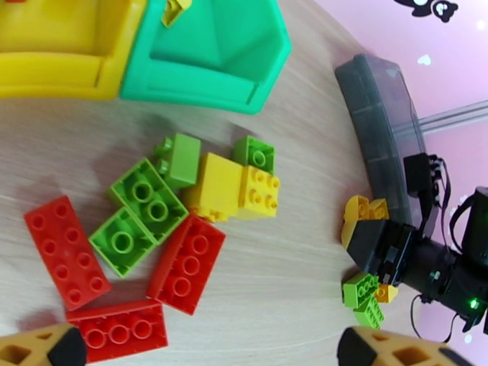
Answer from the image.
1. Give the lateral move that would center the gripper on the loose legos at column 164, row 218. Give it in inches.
1.2 in to the left.
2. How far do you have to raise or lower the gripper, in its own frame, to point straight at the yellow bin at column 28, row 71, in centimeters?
8.6 cm up.
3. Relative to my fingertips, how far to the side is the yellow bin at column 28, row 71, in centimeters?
10.7 cm to the left.
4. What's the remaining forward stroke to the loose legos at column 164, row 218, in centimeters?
11.0 cm.
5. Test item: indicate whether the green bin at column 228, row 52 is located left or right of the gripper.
Right.
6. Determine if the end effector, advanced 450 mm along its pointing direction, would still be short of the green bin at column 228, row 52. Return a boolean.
False
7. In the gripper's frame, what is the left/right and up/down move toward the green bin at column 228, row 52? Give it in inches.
0.6 in to the right, 3.4 in up.
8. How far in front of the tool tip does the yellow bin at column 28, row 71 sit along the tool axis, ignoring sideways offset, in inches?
3.9 in.
